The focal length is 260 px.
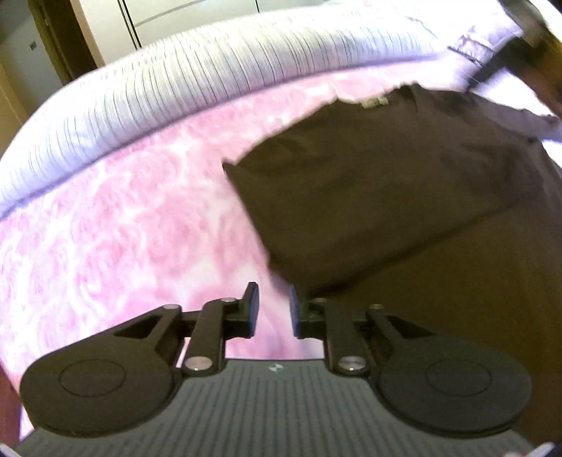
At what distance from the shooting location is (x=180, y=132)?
417 mm

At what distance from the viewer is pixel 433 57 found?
497mm

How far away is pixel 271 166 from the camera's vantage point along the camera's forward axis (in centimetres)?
29.8

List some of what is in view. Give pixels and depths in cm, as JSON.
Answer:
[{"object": "pale neck label", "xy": [375, 102], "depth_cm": 35.7}, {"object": "dark shirt", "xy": [369, 197], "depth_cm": 24.1}, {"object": "pink rose-patterned bedspread", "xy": [116, 246], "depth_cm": 28.2}]

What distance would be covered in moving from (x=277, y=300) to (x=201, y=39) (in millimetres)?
619

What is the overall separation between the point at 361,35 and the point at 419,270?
0.52 meters

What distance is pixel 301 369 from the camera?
0.06 meters

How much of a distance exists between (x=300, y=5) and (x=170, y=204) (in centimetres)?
198.3

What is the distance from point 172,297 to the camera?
0.23 m

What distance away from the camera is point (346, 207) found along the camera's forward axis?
9.40 inches

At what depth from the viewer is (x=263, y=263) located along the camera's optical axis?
0.773ft

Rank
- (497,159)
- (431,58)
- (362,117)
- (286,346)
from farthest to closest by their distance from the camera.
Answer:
(431,58) > (362,117) > (497,159) > (286,346)

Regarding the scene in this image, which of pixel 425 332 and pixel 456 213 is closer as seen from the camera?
pixel 425 332

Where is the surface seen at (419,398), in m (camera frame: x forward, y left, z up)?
(0.044, -0.033, -0.039)

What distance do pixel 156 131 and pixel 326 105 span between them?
1.043 ft

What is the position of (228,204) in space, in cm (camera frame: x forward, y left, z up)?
(29.0, 5.4, 2.7)

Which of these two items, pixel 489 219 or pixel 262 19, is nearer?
pixel 489 219

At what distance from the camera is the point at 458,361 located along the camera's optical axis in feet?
0.17
